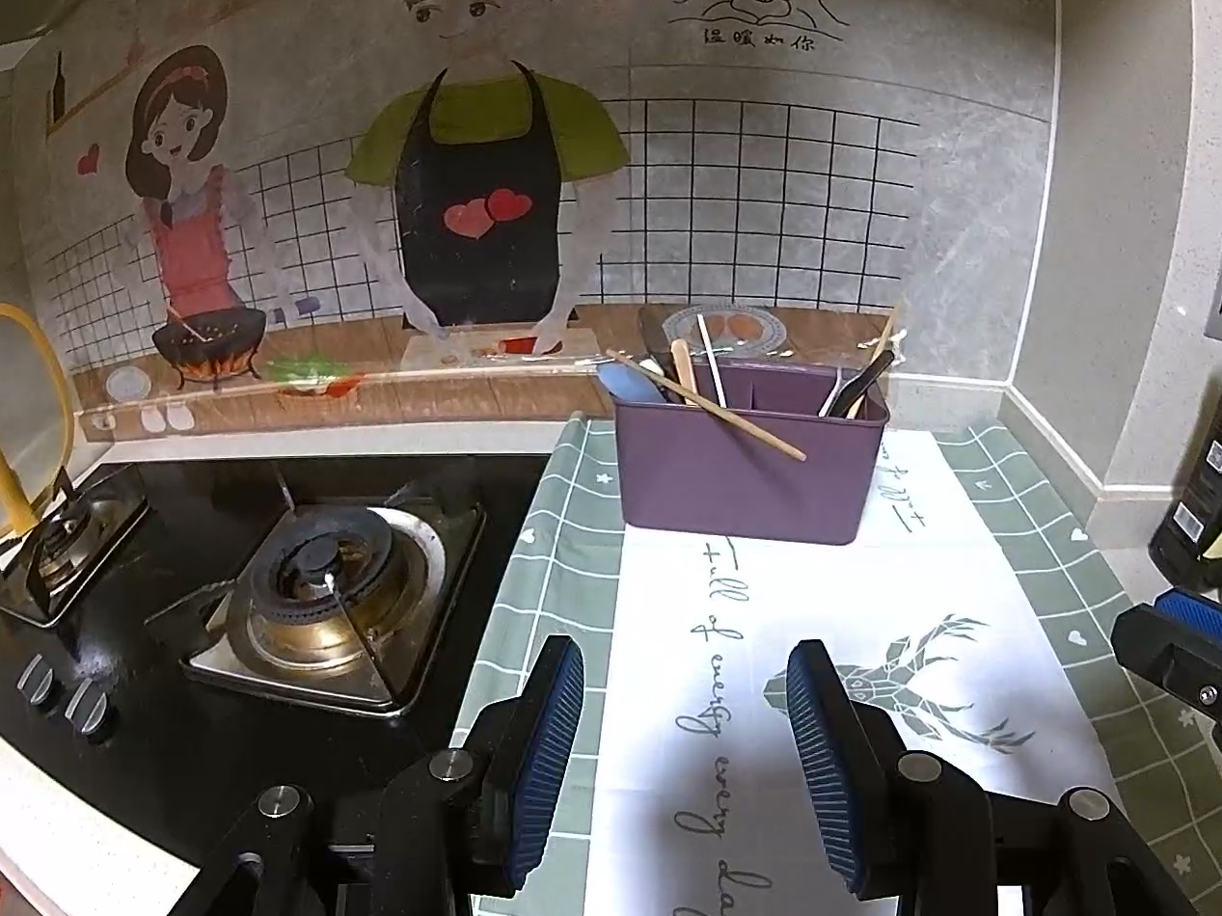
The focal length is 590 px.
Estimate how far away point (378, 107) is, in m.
0.409
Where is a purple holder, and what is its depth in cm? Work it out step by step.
Position in the image: (692, 473)
Edge pixels: (616, 438), (876, 459)
Size in pixels = √((876 - 616)² + (459 - 438)²) = 261 px
True size ≈ 17.9 cm
Distance = focal length · true size / size in pixels = 590 · 17.9 / 261 = 40.5 cm
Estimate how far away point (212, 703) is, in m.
0.281
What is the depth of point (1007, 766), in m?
0.273
